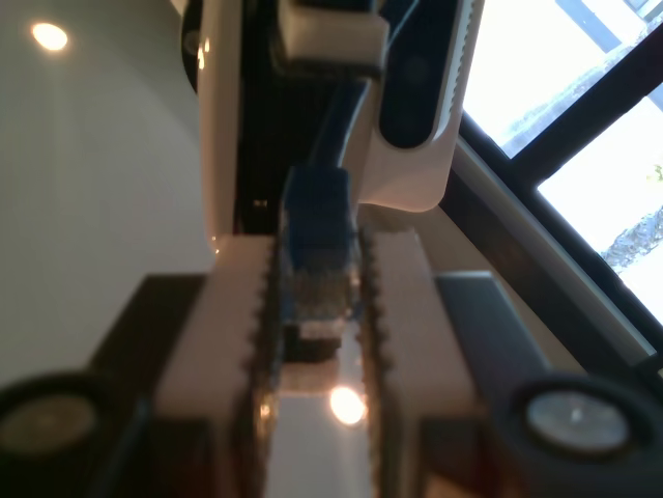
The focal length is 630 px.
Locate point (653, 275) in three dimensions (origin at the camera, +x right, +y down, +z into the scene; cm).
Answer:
(124.5, 8.6, 244.5)

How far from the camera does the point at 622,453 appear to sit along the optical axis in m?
0.070

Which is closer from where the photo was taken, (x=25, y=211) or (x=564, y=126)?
(x=25, y=211)

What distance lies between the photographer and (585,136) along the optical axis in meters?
2.200

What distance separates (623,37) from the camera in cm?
220.6

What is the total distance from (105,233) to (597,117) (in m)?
1.669

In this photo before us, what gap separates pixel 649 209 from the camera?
237.2 cm

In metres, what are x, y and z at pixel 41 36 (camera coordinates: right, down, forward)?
(-0.640, -0.481, 1.419)

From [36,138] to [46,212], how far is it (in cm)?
16.6

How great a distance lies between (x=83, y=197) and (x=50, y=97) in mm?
237

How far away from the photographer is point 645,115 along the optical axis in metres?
2.195

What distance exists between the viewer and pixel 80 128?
4.613 feet

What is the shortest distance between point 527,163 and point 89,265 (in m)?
1.615

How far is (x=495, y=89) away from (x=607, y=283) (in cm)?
82.3

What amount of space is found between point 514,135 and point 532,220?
348 mm

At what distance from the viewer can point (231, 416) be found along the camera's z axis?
7.6 cm

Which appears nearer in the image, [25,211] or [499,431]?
[499,431]

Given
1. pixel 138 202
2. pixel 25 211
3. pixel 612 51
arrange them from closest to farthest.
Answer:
pixel 25 211, pixel 138 202, pixel 612 51

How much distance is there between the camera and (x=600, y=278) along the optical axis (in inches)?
91.58

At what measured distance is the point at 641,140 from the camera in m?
2.239

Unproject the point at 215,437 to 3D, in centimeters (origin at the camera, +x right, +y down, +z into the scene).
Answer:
(-1.3, 2.1, 7.4)

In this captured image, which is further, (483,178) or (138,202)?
(483,178)

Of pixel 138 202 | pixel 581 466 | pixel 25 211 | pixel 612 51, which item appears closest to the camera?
pixel 581 466
